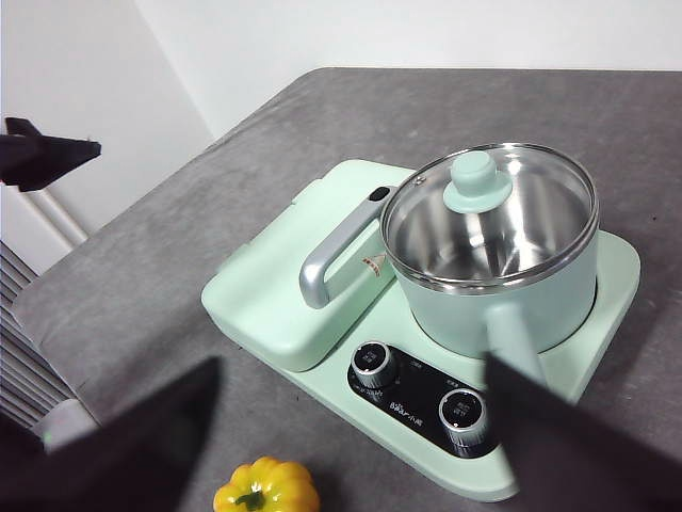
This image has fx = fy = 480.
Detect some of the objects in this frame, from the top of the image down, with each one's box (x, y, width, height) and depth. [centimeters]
glass pot lid: [380, 143, 218, 151], 34.8 cm
mint green pot: [299, 143, 300, 240], 38.8 cm
mint green electric cooker: [201, 144, 438, 357], 45.9 cm
yellow bell pepper: [213, 457, 107, 55], 36.4 cm

